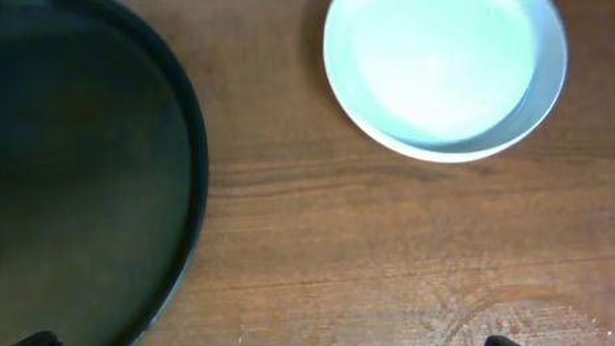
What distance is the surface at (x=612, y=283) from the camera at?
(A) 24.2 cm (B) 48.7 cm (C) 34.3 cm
C
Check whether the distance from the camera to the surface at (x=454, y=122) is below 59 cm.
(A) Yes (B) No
A
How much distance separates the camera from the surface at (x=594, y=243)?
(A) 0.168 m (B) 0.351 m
B
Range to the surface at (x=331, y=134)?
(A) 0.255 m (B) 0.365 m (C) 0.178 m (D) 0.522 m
B
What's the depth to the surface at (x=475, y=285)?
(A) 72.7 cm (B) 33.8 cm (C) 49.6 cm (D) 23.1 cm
B
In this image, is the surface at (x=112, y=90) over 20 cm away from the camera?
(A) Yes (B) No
A
